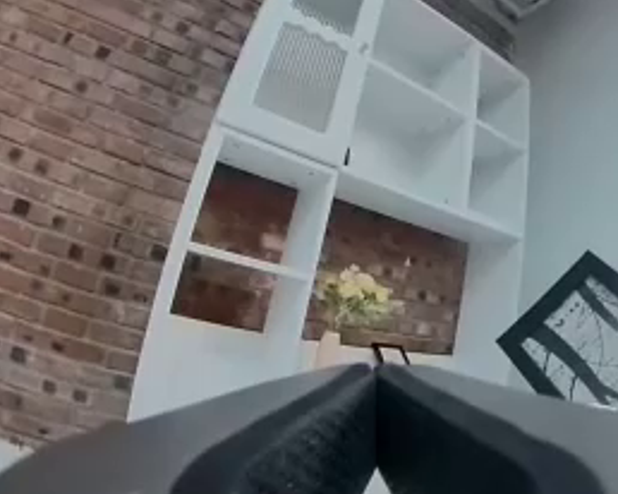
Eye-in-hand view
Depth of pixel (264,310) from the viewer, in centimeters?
105.5 cm
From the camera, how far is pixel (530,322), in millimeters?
244 mm
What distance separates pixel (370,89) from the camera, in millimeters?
974 mm
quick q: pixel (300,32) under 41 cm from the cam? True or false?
false
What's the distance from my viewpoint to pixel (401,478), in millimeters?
102 mm
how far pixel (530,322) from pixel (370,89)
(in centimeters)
89.5 cm
